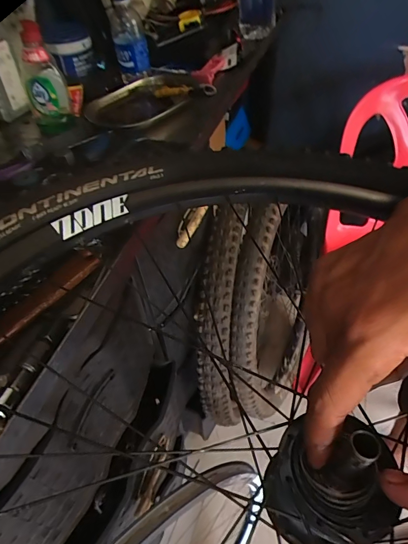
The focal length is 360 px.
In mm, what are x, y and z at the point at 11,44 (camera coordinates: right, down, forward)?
(-335, -395, 633)

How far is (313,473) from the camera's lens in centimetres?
20.9

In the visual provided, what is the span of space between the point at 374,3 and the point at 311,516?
4.640 feet

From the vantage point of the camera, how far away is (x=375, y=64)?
1275 millimetres

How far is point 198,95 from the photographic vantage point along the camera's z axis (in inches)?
26.55

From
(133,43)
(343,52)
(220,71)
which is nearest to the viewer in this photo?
(133,43)

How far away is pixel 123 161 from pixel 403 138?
752 millimetres

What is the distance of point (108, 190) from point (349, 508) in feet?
1.112

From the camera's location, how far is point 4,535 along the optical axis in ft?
1.114

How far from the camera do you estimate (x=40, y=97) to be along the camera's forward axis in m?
0.607

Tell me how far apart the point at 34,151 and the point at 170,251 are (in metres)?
0.253

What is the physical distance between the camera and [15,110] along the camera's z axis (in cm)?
68.1

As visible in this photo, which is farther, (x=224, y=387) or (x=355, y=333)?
(x=224, y=387)

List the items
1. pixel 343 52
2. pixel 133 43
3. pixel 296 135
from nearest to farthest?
1. pixel 133 43
2. pixel 343 52
3. pixel 296 135

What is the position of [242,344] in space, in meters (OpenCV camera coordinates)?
(0.077, 0.145, 0.729)

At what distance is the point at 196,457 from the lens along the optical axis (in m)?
1.061

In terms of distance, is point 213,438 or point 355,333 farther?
point 213,438

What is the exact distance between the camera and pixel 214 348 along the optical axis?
0.709 metres

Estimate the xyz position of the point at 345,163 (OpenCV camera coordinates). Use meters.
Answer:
(0.172, -0.132, 0.442)

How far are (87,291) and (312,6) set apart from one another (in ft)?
3.539

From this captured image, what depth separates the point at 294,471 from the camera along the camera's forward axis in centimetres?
20.6

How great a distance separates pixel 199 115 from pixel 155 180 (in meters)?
0.348

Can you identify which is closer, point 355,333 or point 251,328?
point 355,333
